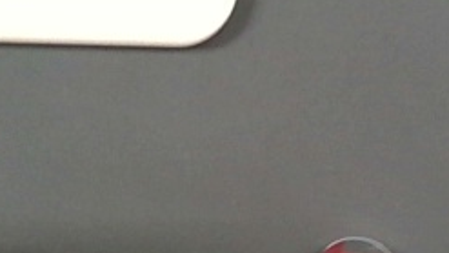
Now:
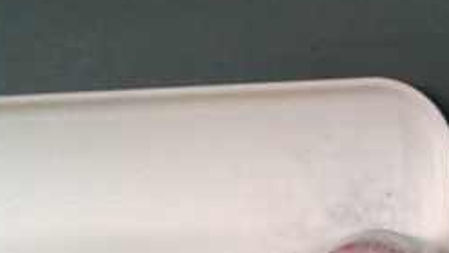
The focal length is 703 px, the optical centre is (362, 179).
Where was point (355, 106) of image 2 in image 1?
out of view
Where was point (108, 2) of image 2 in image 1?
out of view
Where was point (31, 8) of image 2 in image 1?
out of view
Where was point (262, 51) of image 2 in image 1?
out of view
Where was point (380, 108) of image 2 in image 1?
out of view
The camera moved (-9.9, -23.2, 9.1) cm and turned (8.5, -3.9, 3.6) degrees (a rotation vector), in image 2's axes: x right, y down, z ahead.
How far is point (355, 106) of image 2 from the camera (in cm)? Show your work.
Same point in image 1: out of view, so can't triangulate
Depth ≈ 30.6 cm
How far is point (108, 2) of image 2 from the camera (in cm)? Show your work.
Same point in image 1: out of view, so can't triangulate
Depth ≈ 31.5 cm
